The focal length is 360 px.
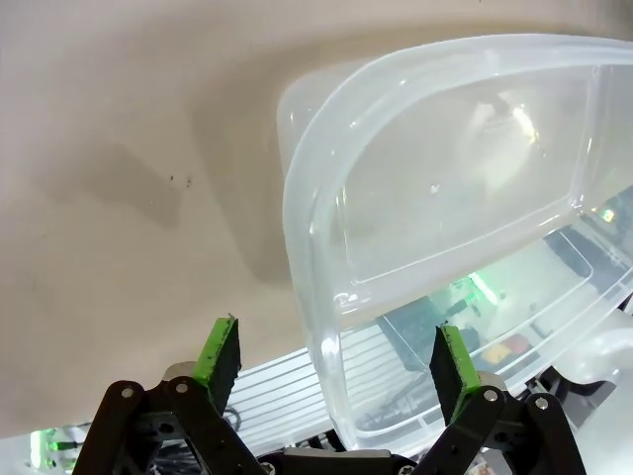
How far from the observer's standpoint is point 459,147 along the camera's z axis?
0.673 ft

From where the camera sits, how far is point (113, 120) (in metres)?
0.13

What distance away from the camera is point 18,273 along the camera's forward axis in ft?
0.48

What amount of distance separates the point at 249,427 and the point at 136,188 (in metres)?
0.54

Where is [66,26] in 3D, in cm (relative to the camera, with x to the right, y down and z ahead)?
(-10.1, -8.8, 10.0)

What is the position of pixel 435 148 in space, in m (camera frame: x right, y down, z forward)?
(0.070, -0.055, 0.199)

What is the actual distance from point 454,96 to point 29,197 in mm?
231

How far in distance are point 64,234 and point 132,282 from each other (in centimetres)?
4.6

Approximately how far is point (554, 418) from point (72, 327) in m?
0.24

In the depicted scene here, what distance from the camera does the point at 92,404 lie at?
0.22 m

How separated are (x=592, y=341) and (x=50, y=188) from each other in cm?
49.1

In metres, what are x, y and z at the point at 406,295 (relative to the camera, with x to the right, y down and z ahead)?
(0.068, 0.040, 0.265)

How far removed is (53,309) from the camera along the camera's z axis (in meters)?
0.17

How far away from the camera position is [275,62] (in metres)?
0.14

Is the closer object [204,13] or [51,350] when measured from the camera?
[204,13]

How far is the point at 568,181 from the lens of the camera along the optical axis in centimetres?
27.0

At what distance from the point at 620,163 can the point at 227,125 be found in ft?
1.38

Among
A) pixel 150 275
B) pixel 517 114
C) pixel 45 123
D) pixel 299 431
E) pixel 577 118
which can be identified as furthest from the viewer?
pixel 299 431

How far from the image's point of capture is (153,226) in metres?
0.17

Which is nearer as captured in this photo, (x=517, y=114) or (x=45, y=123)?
(x=45, y=123)

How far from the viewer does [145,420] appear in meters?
0.09

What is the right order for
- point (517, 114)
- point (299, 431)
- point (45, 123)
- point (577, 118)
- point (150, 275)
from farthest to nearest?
point (299, 431) > point (577, 118) > point (517, 114) > point (150, 275) > point (45, 123)

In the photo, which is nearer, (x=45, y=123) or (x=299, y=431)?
(x=45, y=123)
